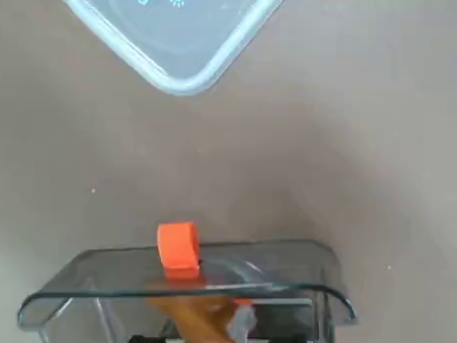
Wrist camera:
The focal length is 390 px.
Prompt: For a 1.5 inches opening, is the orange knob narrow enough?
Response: Yes.

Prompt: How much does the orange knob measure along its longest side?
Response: About 0.9 inches.

